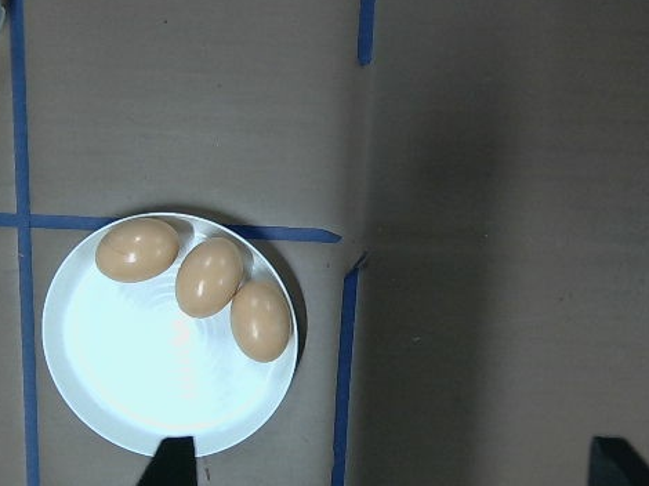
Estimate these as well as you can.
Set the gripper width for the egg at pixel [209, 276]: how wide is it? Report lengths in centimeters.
5.5 cm.
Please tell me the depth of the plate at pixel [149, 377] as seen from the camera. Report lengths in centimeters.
47.3 cm.
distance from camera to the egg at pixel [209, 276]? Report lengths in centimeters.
42.1 cm.
